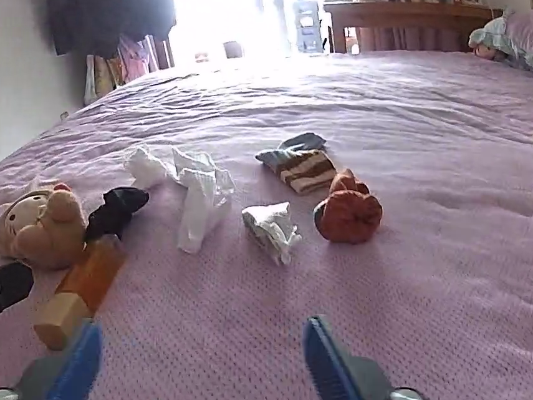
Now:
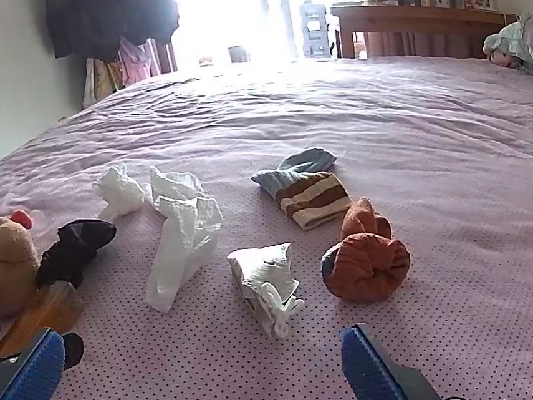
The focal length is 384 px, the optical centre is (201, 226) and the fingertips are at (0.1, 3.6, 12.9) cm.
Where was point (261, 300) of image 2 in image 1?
[270, 237]
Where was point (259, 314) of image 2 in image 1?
[268, 248]
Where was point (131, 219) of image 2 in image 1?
[157, 191]
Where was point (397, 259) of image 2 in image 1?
[371, 208]
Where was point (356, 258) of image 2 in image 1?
[340, 207]
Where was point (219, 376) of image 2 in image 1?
[241, 293]
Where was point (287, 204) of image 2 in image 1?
[286, 175]
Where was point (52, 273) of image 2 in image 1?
[97, 229]
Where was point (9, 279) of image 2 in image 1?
[63, 234]
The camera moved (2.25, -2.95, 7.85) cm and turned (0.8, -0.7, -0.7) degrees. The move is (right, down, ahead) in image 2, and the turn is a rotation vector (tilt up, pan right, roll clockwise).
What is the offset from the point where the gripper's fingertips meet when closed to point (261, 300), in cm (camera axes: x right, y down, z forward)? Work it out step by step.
Match in image 1: (270, 237)
Lens distortion: small
Corrected for the turn = (270, 237) rotated by (-0.8, 0.7, 0.7) degrees = (275, 243)
Parallax in y = 243 - 300 = -57 px
Pixels from centre = 243 - 226 = 17 px
Depth = (focal length * move down - pixels from centre * move ahead) / parallax = (384 * (-2.95) - 17 * 7.85) / (-57) = (-1132.8 - 133.45) / (-57) = -1266.25 / (-57) = 22.2 cm
Right of the camera ≈ 3.6 cm
Down from the camera ≈ 4.4 cm
From the fingertips = (right, down, depth) - fingertips = (3.6, 4.4, 22.2) - (0.1, 3.6, 12.9) = (3.5, 0.8, 9.3) cm
Between the fingers? no
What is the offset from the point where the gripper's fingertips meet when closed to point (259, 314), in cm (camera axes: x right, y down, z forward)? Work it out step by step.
Match in image 1: (268, 248)
Lens distortion: small
Corrected for the turn = (268, 248) rotated by (-0.8, 0.7, 0.7) degrees = (273, 254)
Parallax in y = 254 - 314 = -60 px
Pixels from centre = 254 - 226 = 28 px
Depth = (focal length * move down - pixels from centre * move ahead) / parallax = (384 * (-2.95) - 28 * 7.85) / (-60) = (-1132.8 - 219.8) / (-60) = -1352.6 / (-60) = 22.5 cm
Right of the camera ≈ 3.5 cm
Down from the camera ≈ 5.3 cm
From the fingertips = (right, down, depth) - fingertips = (3.5, 5.3, 22.5) - (0.1, 3.6, 12.9) = (3.4, 1.7, 9.6) cm
Between the fingers? no
